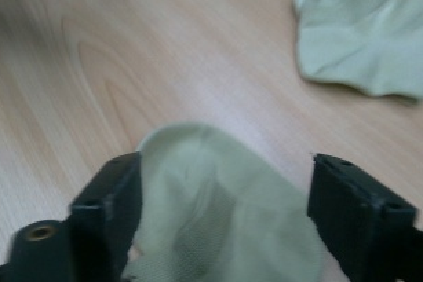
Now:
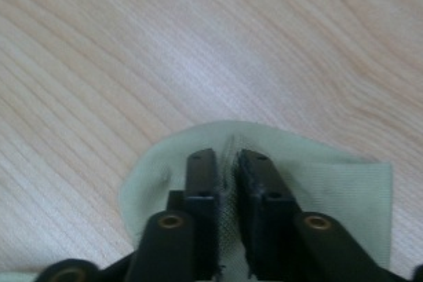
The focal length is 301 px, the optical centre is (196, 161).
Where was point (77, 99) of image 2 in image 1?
[262, 43]
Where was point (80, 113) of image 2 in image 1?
[263, 50]
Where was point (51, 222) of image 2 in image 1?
[241, 105]
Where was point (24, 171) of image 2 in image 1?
[224, 73]
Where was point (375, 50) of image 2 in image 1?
out of view
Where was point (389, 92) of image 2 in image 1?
out of view
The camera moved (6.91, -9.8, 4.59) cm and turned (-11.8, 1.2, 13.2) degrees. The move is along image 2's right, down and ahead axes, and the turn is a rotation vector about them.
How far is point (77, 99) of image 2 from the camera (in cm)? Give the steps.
Match in image 1: (262, 43)
Lens distortion: small
With the camera's turn undone = (262, 43) rotated by (11.8, -1.2, -13.2) degrees = (223, -48)
Parallax in y = -48 - 99 = -147 px
Pixels from centre = -48 - 161 = -209 px
Depth = (focal length * move down - pixels from centre * move ahead) / parallax = (301 * (-9.8) - (-209) * 4.59) / (-147) = (-2949.8 - (-959.31)) / (-147) = -1990.49 / (-147) = 13.5 cm
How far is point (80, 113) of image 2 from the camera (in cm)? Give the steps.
Match in image 1: (263, 50)
Lens distortion: small
With the camera's turn undone = (263, 50) rotated by (11.8, -1.2, -13.2) degrees = (226, -40)
Parallax in y = -40 - 113 = -153 px
Pixels from centre = -40 - 161 = -201 px
Depth = (focal length * move down - pixels from centre * move ahead) / parallax = (301 * (-9.8) - (-201) * 4.59) / (-153) = (-2949.8 - (-922.59)) / (-153) = -2027.21 / (-153) = 13.2 cm
